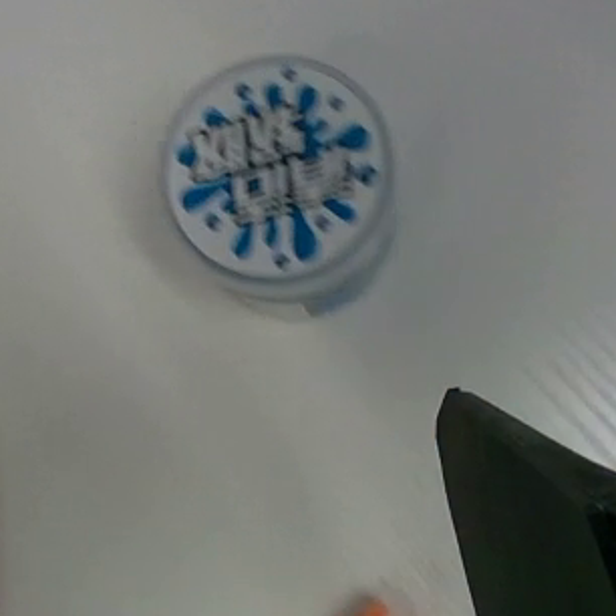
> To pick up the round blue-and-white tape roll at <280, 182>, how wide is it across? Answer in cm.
6.3 cm
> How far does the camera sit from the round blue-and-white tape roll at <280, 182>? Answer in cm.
20.9 cm
